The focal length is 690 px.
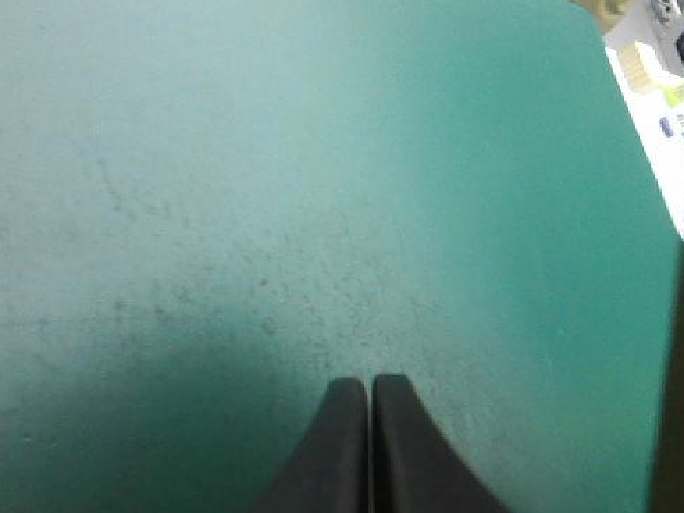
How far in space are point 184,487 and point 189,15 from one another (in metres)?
0.274

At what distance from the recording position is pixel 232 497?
326 millimetres

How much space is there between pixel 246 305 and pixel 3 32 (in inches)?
6.99

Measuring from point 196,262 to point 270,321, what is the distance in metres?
0.052

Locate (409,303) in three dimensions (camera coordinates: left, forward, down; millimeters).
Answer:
(-45, 456, 32)

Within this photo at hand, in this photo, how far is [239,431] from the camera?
34.1cm

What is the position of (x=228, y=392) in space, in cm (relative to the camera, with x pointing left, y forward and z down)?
(5.6, 34.5, 6.8)

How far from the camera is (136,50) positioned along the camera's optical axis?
0.386 metres

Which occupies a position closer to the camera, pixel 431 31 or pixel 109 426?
pixel 109 426

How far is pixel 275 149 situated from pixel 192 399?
170mm

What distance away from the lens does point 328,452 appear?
91mm

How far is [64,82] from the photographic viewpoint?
0.349 metres

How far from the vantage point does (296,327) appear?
0.389 metres

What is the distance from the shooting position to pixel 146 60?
38.8cm

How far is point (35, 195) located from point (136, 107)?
81 mm

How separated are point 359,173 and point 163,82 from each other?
145mm

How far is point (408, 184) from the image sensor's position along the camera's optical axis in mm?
504

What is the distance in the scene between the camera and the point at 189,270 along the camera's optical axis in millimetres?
357

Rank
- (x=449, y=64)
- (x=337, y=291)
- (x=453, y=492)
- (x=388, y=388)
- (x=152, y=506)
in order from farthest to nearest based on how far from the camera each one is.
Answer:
1. (x=449, y=64)
2. (x=337, y=291)
3. (x=152, y=506)
4. (x=388, y=388)
5. (x=453, y=492)

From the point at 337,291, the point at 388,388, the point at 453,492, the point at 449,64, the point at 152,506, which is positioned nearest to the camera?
the point at 453,492

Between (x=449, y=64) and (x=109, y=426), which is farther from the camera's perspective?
(x=449, y=64)

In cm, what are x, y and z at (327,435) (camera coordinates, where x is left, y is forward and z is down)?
(0.2, 9.5, 2.5)

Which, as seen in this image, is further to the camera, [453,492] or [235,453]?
[235,453]
